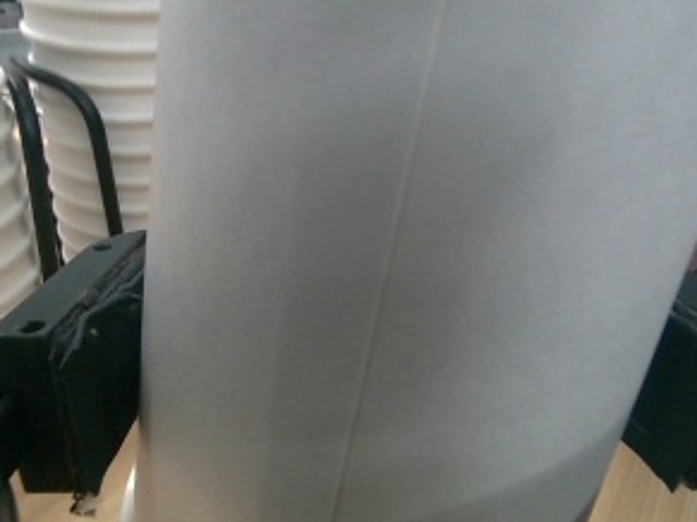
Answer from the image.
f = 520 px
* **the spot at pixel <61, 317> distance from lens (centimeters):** 6.9
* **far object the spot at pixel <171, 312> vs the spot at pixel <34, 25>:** spot at pixel <34, 25>
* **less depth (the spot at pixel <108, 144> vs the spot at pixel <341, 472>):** spot at pixel <341, 472>
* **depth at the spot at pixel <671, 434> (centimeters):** 7.8
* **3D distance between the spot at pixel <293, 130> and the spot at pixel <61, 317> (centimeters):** 4.3
